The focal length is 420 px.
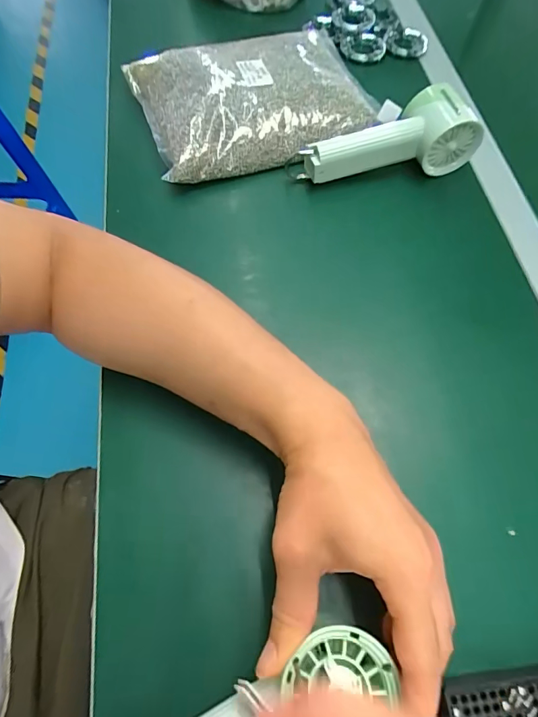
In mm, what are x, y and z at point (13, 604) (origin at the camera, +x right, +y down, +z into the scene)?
(-237, 228, 393)

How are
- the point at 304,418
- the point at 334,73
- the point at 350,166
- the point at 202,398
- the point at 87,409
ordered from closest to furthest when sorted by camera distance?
1. the point at 304,418
2. the point at 202,398
3. the point at 350,166
4. the point at 334,73
5. the point at 87,409

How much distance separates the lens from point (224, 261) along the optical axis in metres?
0.552

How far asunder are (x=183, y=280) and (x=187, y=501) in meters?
0.170

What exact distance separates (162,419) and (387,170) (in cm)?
34.7

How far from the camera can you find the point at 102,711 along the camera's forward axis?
28.2 centimetres

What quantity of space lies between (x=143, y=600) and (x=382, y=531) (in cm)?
20.3

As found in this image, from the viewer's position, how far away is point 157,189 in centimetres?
48.7

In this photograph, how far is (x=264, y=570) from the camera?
0.309 metres

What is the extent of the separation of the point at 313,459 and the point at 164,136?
0.380 metres

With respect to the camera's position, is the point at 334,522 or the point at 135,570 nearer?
the point at 334,522

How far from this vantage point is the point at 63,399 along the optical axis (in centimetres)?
111.3

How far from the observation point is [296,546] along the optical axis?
0.220 metres

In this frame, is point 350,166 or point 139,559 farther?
point 350,166

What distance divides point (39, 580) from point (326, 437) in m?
0.332

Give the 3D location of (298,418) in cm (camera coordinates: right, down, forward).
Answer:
(1.7, 3.4, 24.5)

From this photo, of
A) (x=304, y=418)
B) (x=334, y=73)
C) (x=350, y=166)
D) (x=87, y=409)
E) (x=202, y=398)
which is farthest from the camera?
(x=87, y=409)

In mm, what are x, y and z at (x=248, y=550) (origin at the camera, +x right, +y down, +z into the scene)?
(-15, 142, 314)

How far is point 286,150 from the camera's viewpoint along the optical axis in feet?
1.439

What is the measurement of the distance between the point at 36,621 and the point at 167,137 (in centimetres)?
47.9

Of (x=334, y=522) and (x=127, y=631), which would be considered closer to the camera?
(x=334, y=522)

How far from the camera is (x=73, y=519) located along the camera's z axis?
0.425 meters

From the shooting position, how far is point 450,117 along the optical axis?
0.394 m
